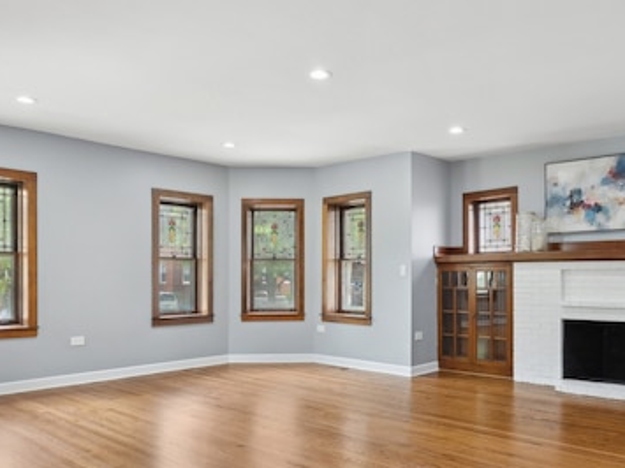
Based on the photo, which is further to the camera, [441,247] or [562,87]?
[441,247]

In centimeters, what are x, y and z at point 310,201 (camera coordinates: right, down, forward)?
(0, -42, 801)

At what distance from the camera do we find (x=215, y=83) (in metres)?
4.74

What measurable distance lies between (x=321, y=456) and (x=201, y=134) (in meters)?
3.82

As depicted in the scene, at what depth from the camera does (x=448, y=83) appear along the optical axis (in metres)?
4.61

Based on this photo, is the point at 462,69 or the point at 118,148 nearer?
the point at 462,69

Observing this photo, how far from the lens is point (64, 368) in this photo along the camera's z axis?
20.8ft

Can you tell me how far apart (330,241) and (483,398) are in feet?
10.3

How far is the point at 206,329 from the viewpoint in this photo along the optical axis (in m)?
7.65

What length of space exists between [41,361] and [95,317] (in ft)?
2.34

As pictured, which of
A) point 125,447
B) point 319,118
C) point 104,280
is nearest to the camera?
point 125,447

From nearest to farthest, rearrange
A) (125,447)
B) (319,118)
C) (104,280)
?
1. (125,447)
2. (319,118)
3. (104,280)

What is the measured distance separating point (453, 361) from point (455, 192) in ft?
7.13

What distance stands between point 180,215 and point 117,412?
315cm

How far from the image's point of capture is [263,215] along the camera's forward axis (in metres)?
8.12

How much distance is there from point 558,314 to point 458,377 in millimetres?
1408

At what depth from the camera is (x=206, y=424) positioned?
4599mm

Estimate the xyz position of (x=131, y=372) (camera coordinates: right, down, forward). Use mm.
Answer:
(-2102, 1629, 6888)

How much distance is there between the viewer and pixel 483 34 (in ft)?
12.1

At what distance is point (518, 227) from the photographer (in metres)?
6.62

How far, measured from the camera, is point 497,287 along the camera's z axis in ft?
22.1

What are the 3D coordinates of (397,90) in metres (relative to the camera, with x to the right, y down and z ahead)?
(0.70, -1.15, 4.80)
